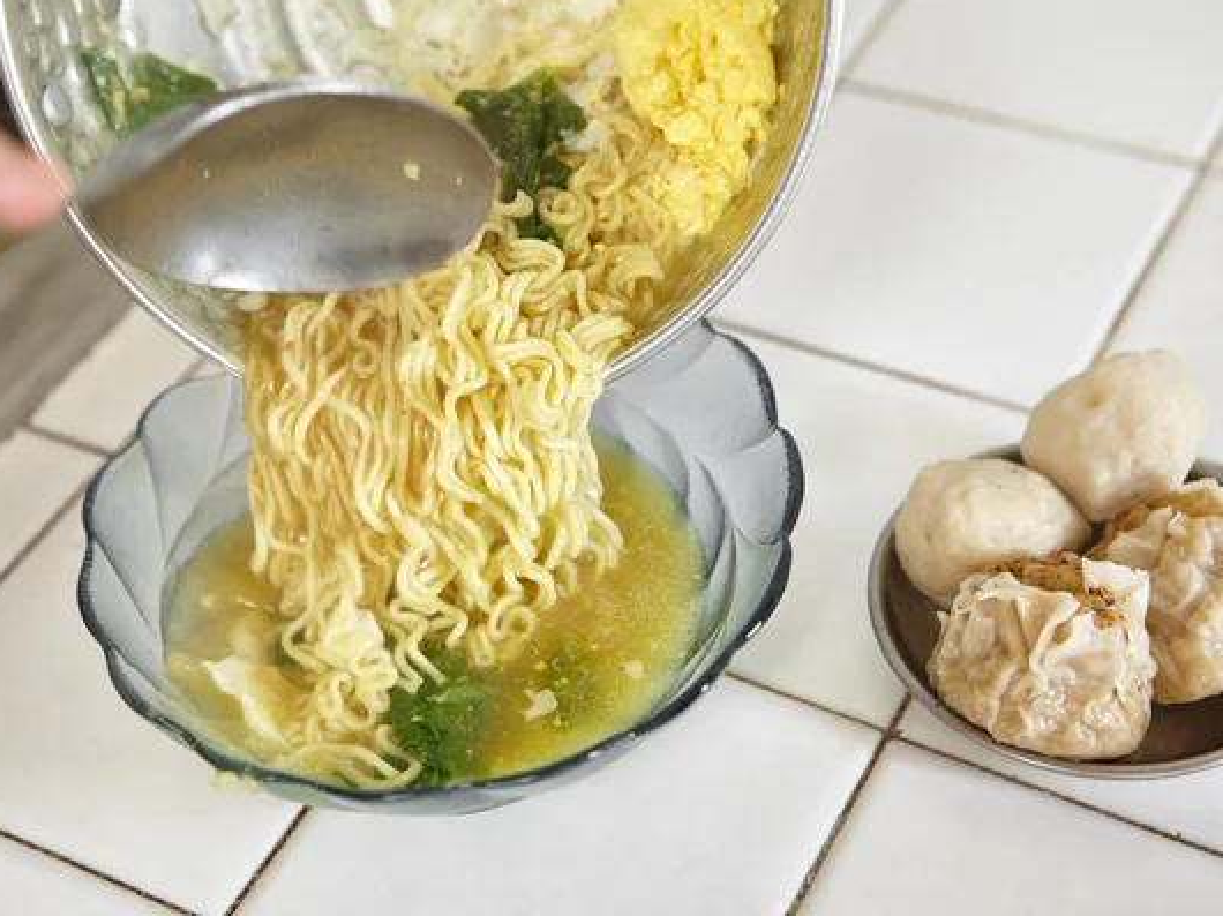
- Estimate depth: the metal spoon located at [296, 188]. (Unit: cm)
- Approximately 55.8 centimeters.
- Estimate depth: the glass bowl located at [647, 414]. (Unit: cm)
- Approximately 66.4 centimeters.
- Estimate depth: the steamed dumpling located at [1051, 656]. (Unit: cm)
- Approximately 56.9 centimeters.
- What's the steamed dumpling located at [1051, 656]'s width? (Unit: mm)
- Close to 48 millimeters.
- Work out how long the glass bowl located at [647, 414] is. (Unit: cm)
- I'd put the glass bowl located at [647, 414] at 17.9 centimeters.
